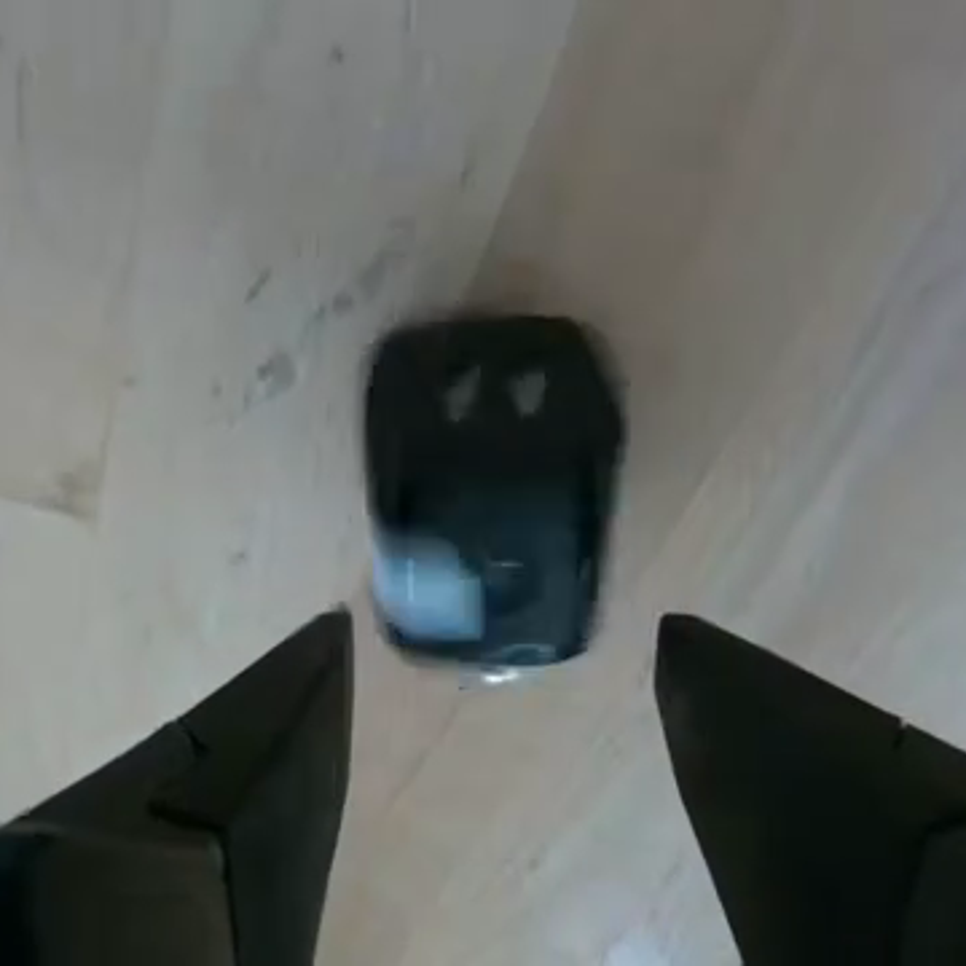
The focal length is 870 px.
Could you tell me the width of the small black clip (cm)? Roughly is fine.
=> 3 centimeters
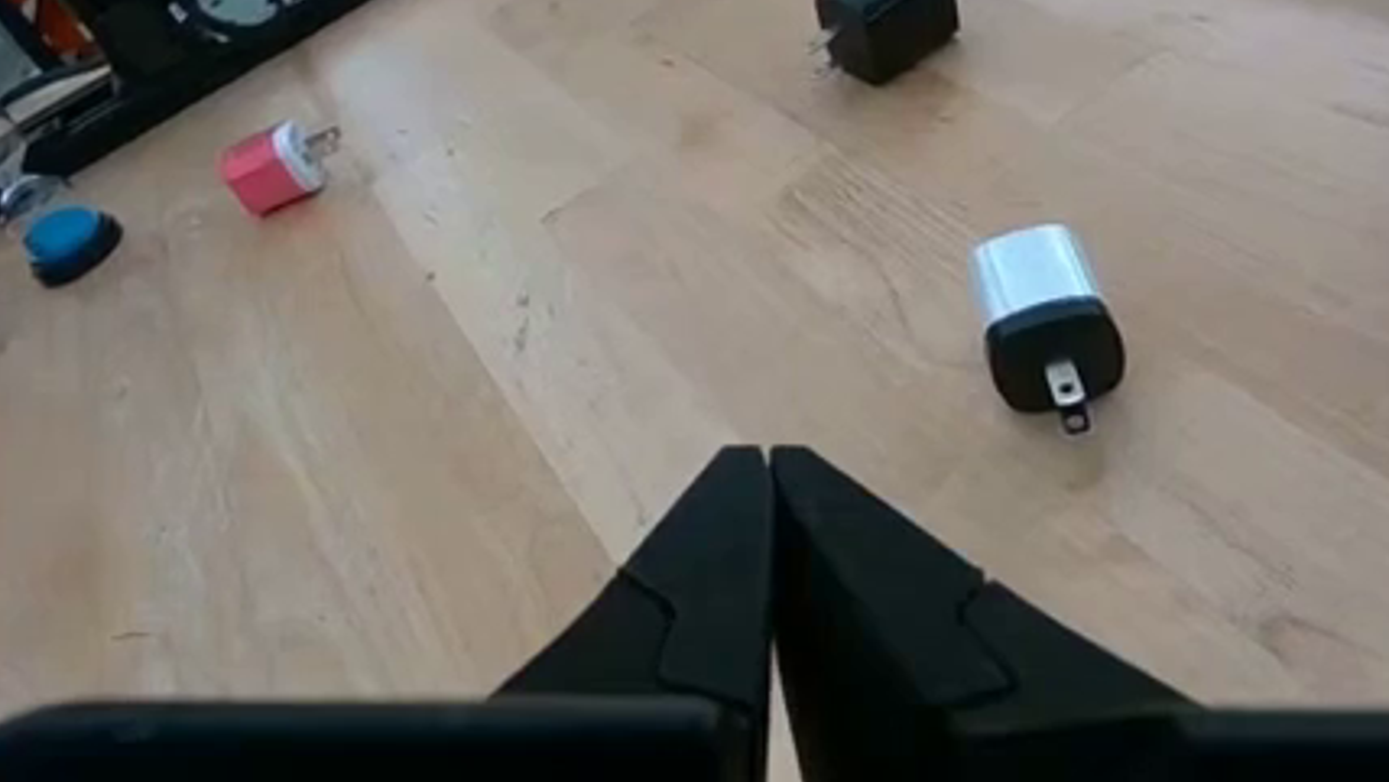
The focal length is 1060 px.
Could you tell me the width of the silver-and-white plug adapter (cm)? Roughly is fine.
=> 3 centimeters
